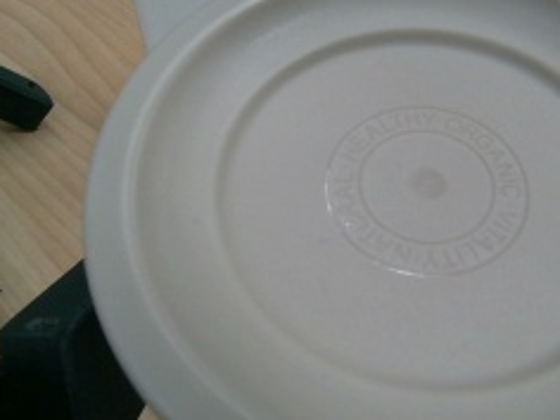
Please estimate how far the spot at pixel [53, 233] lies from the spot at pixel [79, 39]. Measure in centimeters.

About 12.9 cm.

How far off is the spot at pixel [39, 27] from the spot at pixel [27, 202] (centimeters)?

About 12.6 cm.

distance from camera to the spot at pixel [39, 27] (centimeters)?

About 30.9 cm.

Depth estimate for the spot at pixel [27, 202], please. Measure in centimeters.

About 23.6 cm.

